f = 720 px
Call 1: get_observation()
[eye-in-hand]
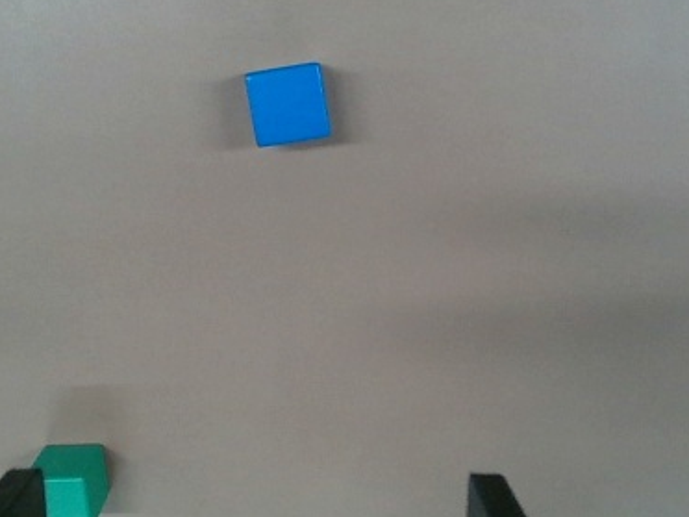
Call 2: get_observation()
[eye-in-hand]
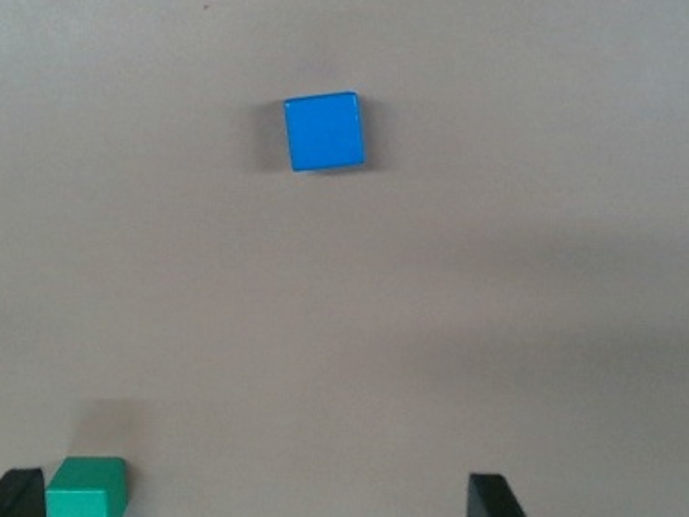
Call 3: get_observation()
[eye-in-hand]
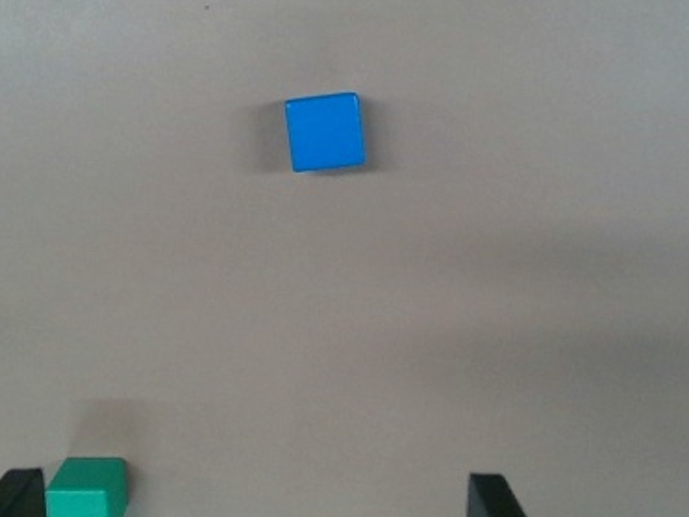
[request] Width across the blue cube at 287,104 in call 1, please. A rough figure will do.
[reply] Roughly 5 cm
